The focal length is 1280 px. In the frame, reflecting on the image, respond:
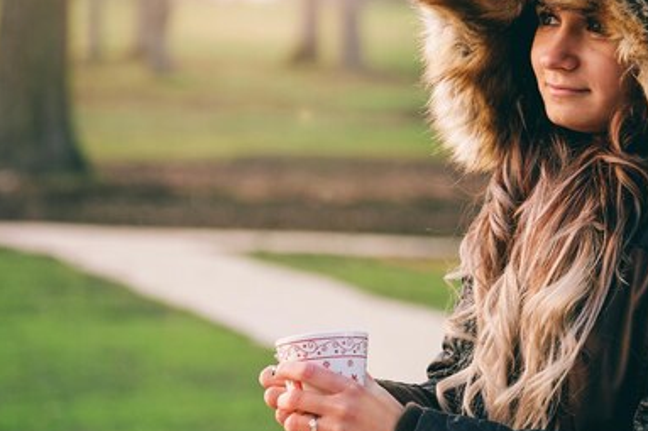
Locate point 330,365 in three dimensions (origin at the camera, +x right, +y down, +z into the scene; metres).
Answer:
(0.01, 0.22, 1.84)

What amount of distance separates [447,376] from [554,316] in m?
0.40

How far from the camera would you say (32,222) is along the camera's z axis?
52.5 ft

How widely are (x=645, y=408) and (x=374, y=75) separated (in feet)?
102

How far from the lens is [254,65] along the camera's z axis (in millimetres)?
32946

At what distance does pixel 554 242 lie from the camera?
6.61ft

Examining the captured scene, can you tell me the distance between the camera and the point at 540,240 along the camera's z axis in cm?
205

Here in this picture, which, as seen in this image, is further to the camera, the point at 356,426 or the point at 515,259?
the point at 515,259

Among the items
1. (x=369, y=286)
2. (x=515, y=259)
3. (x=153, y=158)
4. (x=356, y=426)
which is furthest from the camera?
(x=153, y=158)

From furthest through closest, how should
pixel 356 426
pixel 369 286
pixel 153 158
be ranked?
pixel 153 158, pixel 369 286, pixel 356 426

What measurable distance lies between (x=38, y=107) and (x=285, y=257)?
6378 mm

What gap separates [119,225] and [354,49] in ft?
58.1

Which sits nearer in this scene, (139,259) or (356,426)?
(356,426)

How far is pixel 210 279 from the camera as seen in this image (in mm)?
12017

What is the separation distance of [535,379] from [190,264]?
1116 centimetres

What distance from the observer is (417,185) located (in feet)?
70.0

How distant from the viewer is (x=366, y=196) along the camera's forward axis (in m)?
19.8

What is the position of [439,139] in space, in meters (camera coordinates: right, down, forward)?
(0.23, -0.15, 2.58)

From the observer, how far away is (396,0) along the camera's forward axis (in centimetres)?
3573

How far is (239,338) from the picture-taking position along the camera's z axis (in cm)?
924

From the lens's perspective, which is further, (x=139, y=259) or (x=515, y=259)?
(x=139, y=259)

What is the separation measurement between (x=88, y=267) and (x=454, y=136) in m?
10.5

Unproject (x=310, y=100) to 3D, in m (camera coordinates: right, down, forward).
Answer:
(-0.32, -2.68, 29.94)
